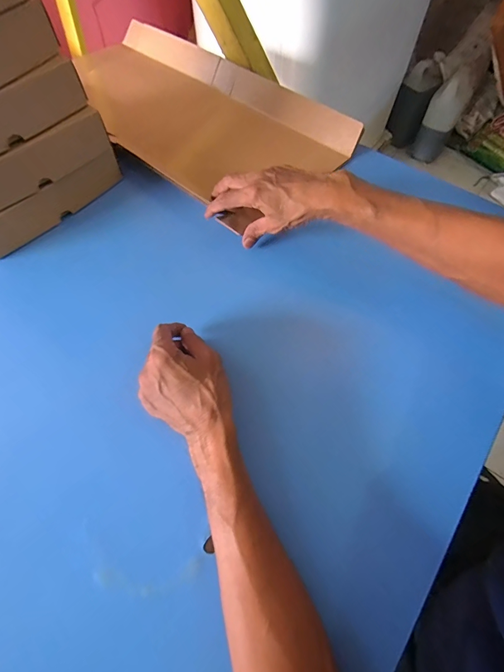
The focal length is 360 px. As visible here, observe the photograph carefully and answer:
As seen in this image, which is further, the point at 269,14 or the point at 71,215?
the point at 269,14

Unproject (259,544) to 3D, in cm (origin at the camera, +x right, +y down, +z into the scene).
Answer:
(0.6, 16.6, 28.7)

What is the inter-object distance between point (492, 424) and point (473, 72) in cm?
170.1

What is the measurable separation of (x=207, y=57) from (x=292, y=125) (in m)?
0.230

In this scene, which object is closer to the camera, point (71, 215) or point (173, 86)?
point (71, 215)

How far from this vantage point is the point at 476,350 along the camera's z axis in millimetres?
426

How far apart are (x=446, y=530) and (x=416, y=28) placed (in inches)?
61.00

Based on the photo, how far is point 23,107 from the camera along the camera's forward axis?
1.390ft

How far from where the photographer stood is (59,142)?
467 mm

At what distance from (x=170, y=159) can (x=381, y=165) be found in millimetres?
349

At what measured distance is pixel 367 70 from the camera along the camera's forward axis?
51.23 inches

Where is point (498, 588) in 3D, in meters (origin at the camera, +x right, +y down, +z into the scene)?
(0.202, 0.207, 0.296)

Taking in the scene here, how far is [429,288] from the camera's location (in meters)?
0.446

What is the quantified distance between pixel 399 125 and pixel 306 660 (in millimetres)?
1817

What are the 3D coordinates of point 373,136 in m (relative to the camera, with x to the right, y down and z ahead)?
(0.539, -0.882, 1.597)

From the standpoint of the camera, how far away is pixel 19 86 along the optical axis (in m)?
0.415

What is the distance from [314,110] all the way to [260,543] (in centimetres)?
62.7

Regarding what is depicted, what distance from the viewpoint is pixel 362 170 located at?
599 mm

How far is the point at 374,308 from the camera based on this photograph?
459 millimetres

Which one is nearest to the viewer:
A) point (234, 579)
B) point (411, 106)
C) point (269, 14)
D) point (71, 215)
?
point (234, 579)

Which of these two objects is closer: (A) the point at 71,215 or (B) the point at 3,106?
(B) the point at 3,106

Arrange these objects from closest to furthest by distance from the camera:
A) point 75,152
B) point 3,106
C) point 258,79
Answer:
1. point 3,106
2. point 75,152
3. point 258,79

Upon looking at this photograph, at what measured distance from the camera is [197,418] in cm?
33.3
